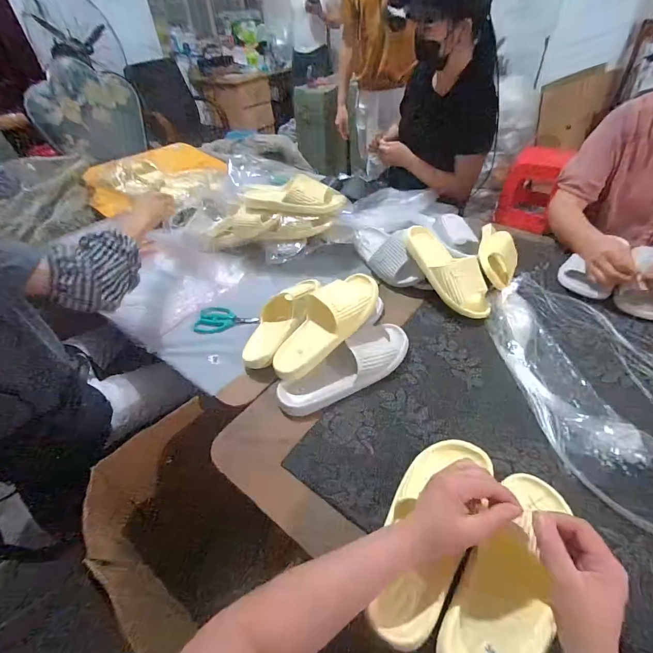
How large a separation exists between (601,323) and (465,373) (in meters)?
0.322

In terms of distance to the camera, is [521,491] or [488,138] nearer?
[521,491]

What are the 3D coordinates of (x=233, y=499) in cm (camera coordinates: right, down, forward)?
(-18.2, 34.1, 69.4)

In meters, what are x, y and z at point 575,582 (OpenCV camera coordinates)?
(0.234, 0.241, 0.331)

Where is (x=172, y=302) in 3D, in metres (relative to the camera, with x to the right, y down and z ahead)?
(-0.363, -0.057, 0.830)

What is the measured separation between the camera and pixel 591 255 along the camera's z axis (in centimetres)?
76.2

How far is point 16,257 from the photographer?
0.643m

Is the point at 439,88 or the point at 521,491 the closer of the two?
the point at 521,491

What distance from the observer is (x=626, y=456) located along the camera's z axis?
1.675ft

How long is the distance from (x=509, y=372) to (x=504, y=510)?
0.998 feet

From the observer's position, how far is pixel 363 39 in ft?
5.033

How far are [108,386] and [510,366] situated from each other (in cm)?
86.9

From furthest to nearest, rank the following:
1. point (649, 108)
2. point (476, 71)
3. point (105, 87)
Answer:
1. point (105, 87)
2. point (476, 71)
3. point (649, 108)

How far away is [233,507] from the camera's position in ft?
2.276

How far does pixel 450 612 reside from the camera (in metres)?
0.382

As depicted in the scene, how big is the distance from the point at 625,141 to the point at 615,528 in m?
0.913

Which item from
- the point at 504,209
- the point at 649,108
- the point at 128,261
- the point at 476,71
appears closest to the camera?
the point at 128,261

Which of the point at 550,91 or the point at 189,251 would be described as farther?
the point at 550,91

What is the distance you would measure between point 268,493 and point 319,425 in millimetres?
133

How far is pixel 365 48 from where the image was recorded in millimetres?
1560

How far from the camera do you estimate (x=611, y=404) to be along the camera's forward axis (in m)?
0.579

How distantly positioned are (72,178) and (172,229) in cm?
51.3

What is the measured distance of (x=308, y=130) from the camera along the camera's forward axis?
2.202m
